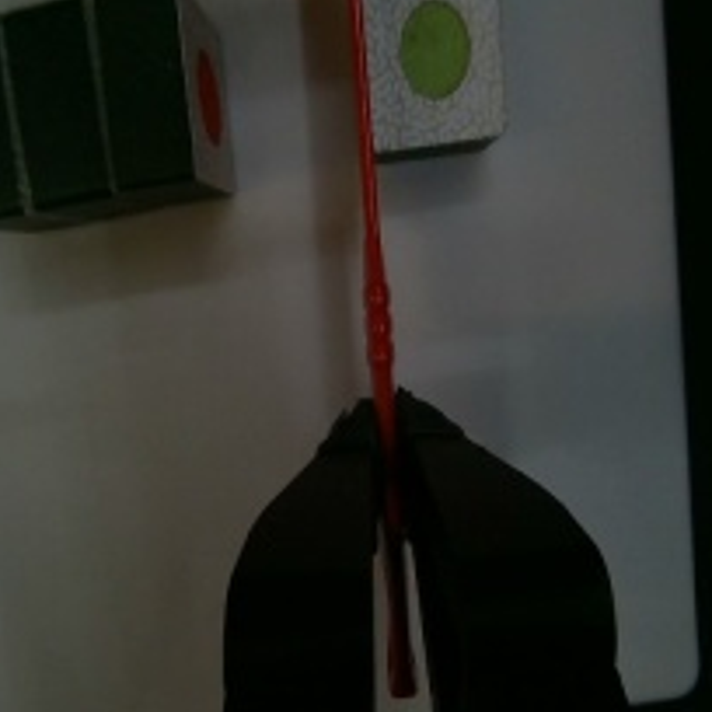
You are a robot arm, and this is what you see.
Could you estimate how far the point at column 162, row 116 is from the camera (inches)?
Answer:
5.3 in
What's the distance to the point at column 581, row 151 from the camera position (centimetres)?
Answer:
16.4 cm
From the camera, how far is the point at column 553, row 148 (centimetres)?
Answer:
16.4 cm
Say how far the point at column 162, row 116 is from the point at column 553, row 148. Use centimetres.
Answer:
11.1 cm
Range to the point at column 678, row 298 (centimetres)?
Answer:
16.7 cm
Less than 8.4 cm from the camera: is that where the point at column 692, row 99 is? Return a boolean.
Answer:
False
